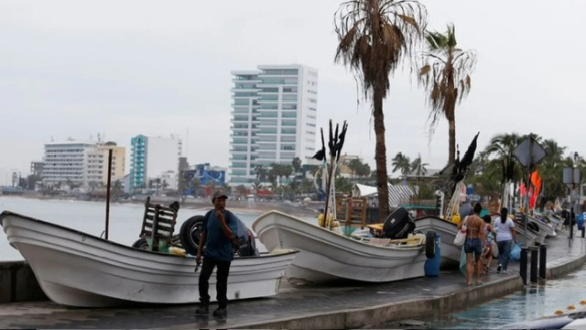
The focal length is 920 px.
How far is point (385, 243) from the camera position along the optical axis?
1861 centimetres

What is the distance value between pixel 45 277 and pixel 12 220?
1.08m

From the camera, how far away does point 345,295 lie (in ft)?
51.8

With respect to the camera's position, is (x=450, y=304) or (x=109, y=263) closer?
(x=109, y=263)

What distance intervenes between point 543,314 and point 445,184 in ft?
58.9

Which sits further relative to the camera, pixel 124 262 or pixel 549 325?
pixel 124 262

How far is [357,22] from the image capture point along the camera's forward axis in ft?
84.2

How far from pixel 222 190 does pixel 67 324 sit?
131 inches

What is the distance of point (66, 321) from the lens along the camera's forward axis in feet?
36.8

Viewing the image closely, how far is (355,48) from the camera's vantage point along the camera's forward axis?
25766mm

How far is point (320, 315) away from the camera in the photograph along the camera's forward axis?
40.1 ft

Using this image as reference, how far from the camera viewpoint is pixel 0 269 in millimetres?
12664

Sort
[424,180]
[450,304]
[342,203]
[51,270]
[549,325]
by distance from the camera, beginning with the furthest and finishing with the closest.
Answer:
[424,180] → [342,203] → [450,304] → [51,270] → [549,325]

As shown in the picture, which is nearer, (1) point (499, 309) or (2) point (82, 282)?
(2) point (82, 282)

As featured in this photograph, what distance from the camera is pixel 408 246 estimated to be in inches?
741

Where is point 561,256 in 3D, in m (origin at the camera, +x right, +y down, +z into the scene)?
(8.61, 2.92, 29.53)

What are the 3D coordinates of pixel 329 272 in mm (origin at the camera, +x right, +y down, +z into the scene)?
(662, 1970, 16875)

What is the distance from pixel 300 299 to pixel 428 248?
4986 millimetres

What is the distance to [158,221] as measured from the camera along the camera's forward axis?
44.8 ft

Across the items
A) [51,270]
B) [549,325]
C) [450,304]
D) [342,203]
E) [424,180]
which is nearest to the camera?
[549,325]

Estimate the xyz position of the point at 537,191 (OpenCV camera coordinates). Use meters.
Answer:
(15.61, 1.66, 58.75)

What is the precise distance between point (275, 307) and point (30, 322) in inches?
154

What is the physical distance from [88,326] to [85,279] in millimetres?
1315
